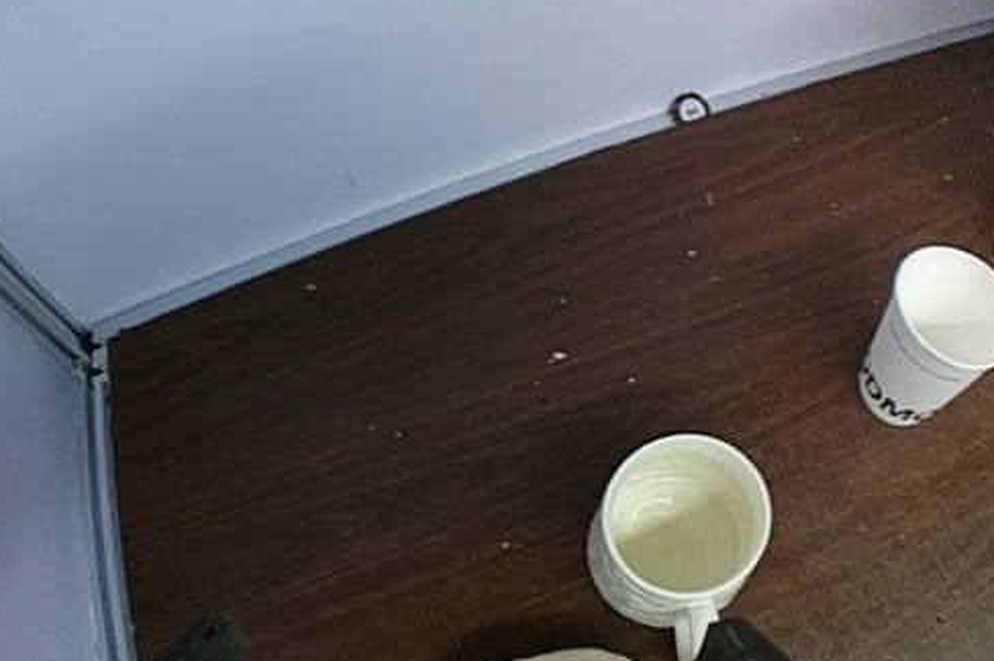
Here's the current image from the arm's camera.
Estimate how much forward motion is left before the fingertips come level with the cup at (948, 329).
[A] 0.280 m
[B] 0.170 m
A

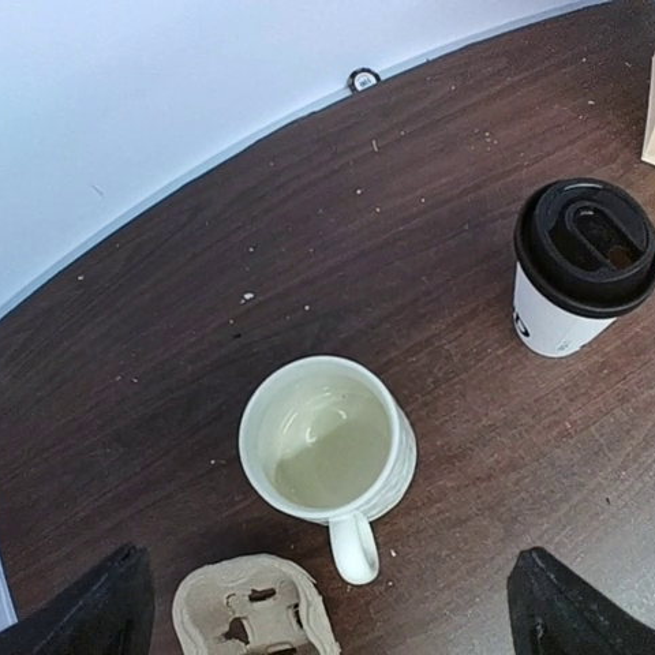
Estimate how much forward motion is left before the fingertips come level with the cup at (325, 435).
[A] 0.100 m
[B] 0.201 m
B

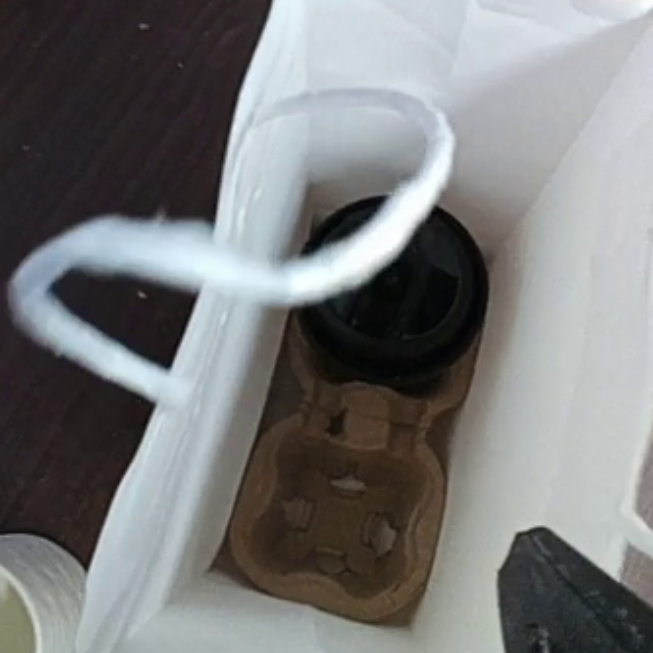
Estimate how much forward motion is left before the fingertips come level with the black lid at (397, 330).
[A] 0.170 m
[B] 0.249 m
A

